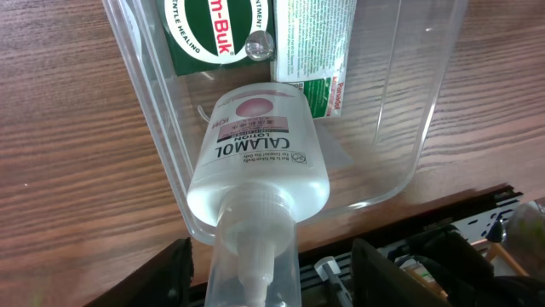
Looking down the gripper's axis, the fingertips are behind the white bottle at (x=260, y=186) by 2.2 centimeters.
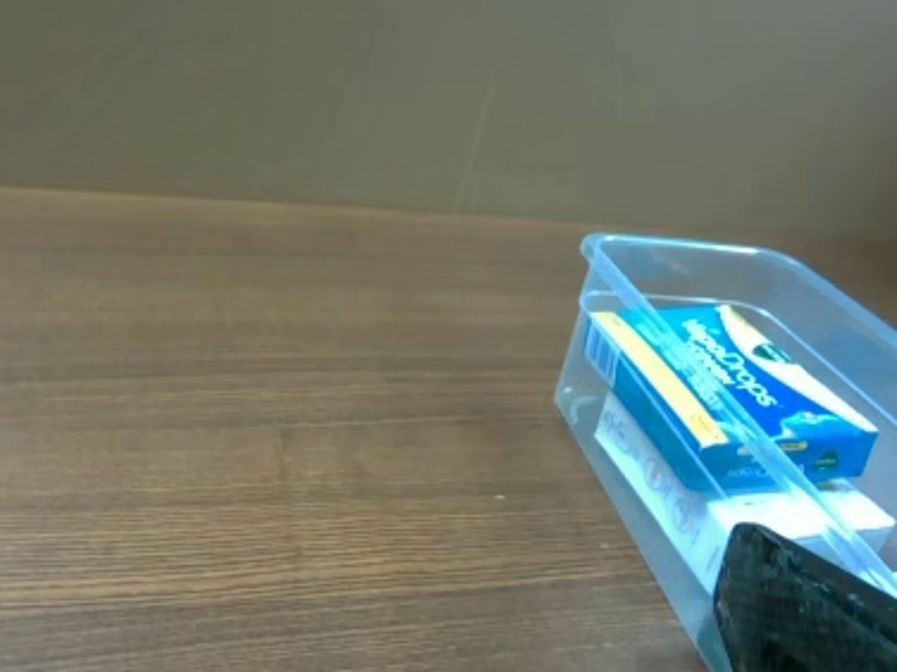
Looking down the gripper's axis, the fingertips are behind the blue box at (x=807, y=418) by 19.9 centimeters.
